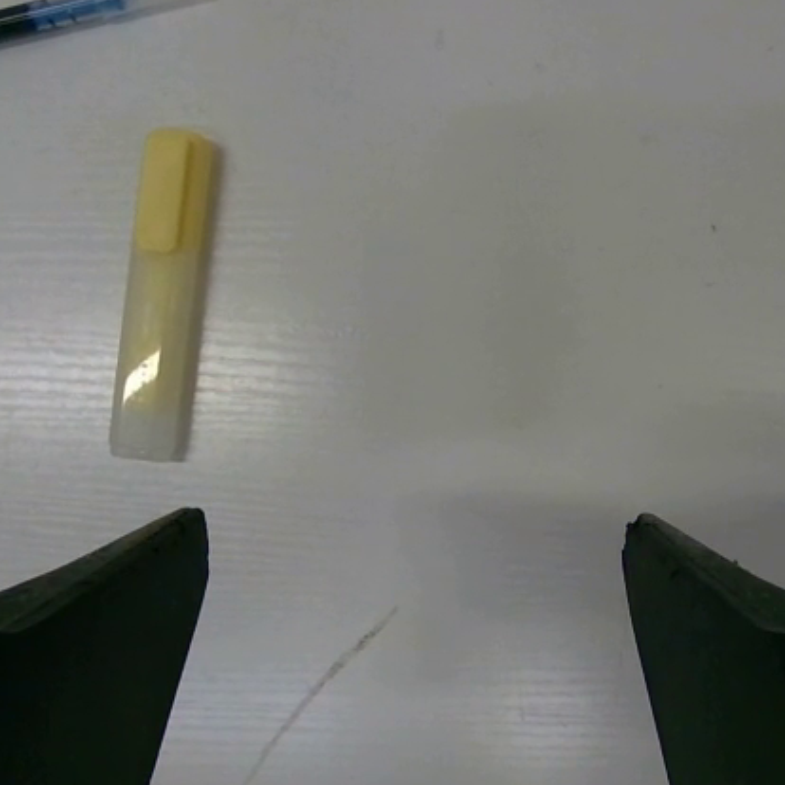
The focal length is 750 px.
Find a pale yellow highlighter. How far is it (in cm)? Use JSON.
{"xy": [160, 296], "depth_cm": 26.1}
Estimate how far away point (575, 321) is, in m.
0.271
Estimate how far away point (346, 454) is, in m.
0.274
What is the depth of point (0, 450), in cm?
27.6
